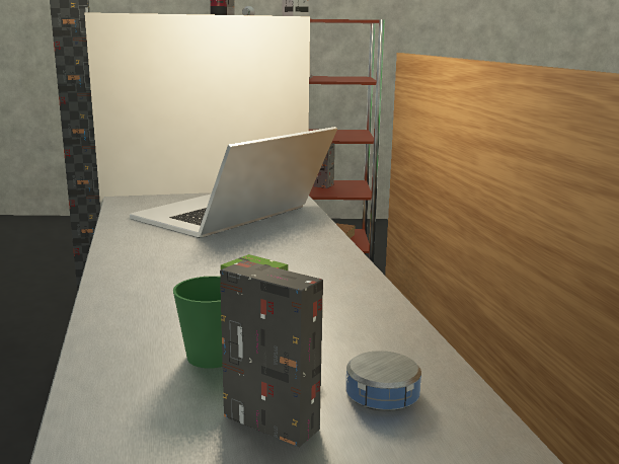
Estimate how far the cup at (x=201, y=319) lies from the laptop at (x=249, y=185) in the physical scene.
1. 282.2 cm
2. 130.1 cm
3. 60.0 cm
4. 27.7 cm
-> 3.
What's the camera depth reading for point (x=160, y=48)?
1. 160.4 cm
2. 107.3 cm
-> 1.
Say the depth of the box at (x=272, y=350).
1. 66.2 cm
2. 115.9 cm
3. 202.9 cm
-> 1.
What's the depth to the can at (x=383, y=380)?
1. 73.5 cm
2. 7.9 cm
3. 34.9 cm
4. 16.6 cm
-> 1.
From the camera's point of view, which is nearer: the laptop at (x=249, y=185) or the cup at (x=201, y=319)?
1. the cup
2. the laptop
-> 1.
Which is the more faraway one, point (x=325, y=192) or point (x=238, y=132)?
1. point (x=325, y=192)
2. point (x=238, y=132)
-> 1.
From this vantage point, how far off is point (x=55, y=409)?
1. 73.2 cm
2. 117.4 cm
-> 1.
I want to know how far point (x=105, y=262) is from the camera.
1. 204.1 cm
2. 119.8 cm
-> 2.
